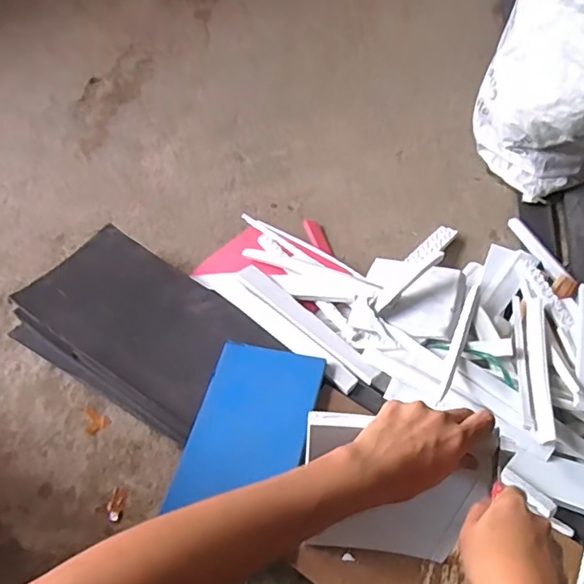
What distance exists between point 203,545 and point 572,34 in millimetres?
967

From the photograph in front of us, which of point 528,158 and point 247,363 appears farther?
point 528,158

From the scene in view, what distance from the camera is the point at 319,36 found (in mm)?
1529

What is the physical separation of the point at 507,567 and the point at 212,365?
1.826ft

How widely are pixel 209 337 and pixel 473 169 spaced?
68.8 cm

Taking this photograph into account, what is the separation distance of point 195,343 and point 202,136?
59.1 centimetres

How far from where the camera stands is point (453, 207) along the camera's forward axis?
110.5cm

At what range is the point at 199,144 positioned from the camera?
1247mm

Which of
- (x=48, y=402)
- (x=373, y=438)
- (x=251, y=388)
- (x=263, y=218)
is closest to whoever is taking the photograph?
(x=373, y=438)

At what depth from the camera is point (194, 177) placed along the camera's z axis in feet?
3.860

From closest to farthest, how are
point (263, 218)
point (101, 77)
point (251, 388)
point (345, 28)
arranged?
point (251, 388)
point (263, 218)
point (101, 77)
point (345, 28)

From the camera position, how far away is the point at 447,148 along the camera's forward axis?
1.227 m

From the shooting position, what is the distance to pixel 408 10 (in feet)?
5.208

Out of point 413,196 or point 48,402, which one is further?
point 413,196

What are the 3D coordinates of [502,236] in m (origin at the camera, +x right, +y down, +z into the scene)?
(0.399, -0.100, 1.056)

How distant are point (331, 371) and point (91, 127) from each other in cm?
82.5

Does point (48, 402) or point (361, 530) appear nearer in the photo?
point (361, 530)

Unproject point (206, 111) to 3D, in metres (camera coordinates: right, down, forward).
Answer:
(-0.187, -0.390, 1.324)

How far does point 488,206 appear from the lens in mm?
1104

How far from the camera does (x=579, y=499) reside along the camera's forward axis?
0.630 meters

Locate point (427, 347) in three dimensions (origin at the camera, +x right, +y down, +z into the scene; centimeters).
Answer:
(19.6, 8.2, 78.7)

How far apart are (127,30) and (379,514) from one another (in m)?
1.372

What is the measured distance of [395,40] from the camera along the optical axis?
149.9 cm
